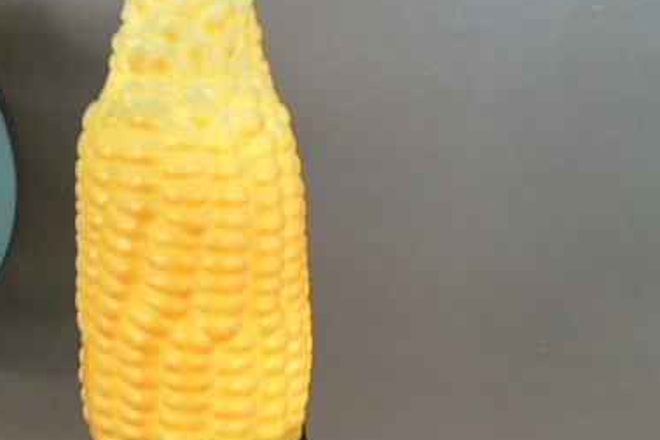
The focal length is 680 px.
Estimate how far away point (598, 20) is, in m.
0.378
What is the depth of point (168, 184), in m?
0.101
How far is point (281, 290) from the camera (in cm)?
11.2
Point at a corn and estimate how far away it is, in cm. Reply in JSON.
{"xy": [191, 191], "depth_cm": 10.1}
